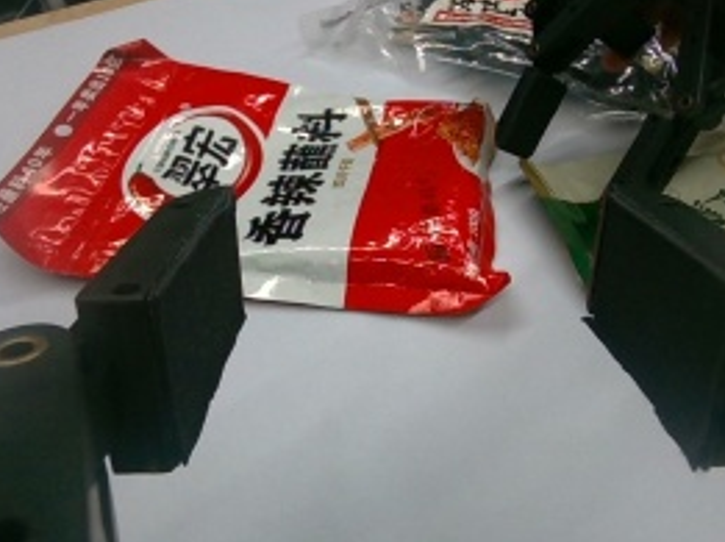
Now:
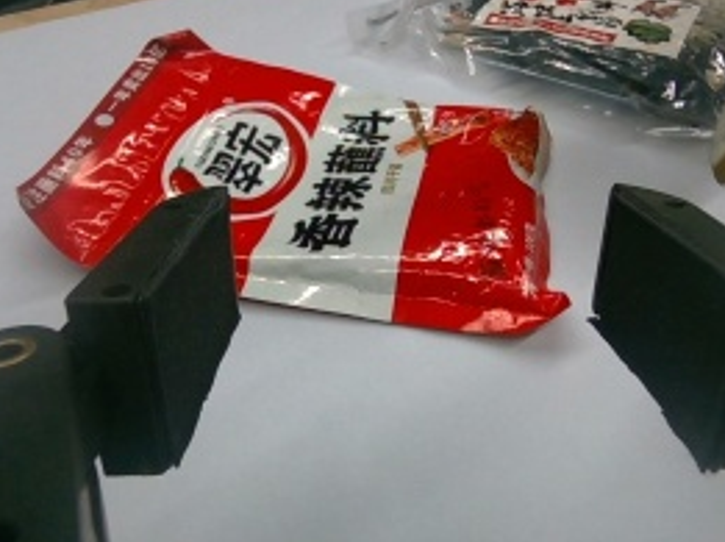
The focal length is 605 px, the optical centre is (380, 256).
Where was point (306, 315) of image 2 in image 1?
[264, 306]
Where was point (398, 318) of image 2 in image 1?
[350, 304]
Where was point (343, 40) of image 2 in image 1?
[297, 43]
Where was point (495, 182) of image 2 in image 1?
[441, 171]
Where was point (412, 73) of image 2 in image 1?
[364, 72]
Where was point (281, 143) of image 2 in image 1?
[238, 144]
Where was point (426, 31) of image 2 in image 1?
[377, 31]
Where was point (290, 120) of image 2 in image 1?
[245, 123]
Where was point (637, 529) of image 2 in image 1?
[573, 485]
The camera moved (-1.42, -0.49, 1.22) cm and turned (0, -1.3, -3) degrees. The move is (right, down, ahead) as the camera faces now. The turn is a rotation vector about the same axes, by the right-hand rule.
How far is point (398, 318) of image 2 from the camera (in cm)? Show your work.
In image 1: (350, 304)
Lens distortion: small
Without the rotation = (350, 304) rotated by (0, 1.3, 3) degrees = (361, 303)
Shift in x = 361 − 398 = -37 px
Pixels from centre = 361 − 380 = -19 px
Depth = (focal length × move right − pixels from centre × move ahead) / shift = (605 × (-1.42) − (-19) × 1.22) / (-37) = (-859.1 − (-23.18)) / (-37) = -835.92 / (-37) = 22.6 cm
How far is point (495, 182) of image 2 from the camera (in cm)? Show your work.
In image 1: (441, 171)
Lens distortion: small
Without the rotation = (441, 171) rotated by (0, 1.3, 3) degrees = (459, 174)
Shift in x = 459 − 495 = -36 px
Pixels from centre = 459 − 380 = 79 px
Depth = (focal length × move right − pixels from centre × move ahead) / shift = (605 × (-1.42) − 79 × 1.22) / (-36) = (-859.1 − 96.38) / (-36) = -955.48 / (-36) = 26.5 cm
